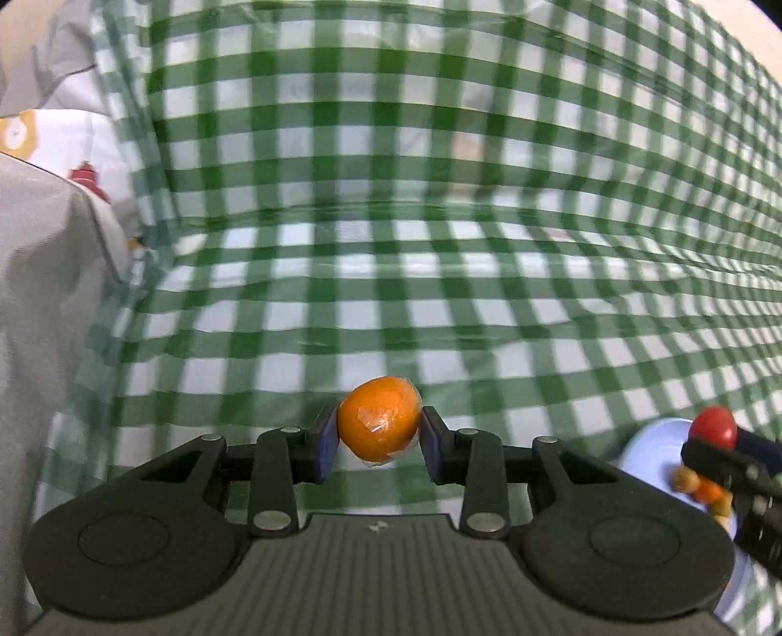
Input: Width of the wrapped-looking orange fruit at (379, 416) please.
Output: About 1.4 in across.
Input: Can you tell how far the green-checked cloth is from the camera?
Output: Depth: 15.8 in.
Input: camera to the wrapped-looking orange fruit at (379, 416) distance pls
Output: The wrapped-looking orange fruit at (379, 416) sits about 5.3 in away.
